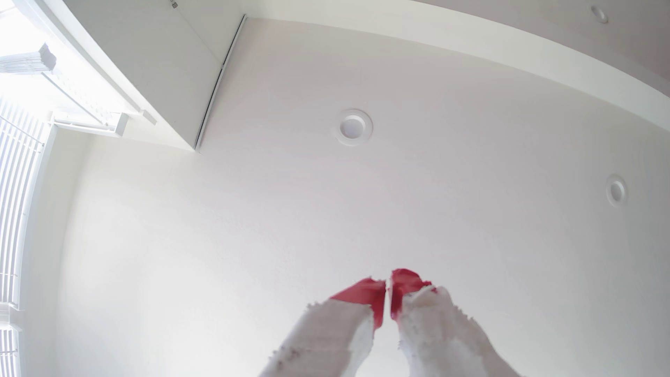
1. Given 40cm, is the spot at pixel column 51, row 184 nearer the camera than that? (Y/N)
N
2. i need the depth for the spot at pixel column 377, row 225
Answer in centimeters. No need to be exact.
84
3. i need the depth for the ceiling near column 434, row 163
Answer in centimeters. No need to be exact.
86
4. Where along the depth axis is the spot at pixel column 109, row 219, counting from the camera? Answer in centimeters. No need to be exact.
88
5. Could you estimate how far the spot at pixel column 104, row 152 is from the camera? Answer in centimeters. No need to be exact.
92
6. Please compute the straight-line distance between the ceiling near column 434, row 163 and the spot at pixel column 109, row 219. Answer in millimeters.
763
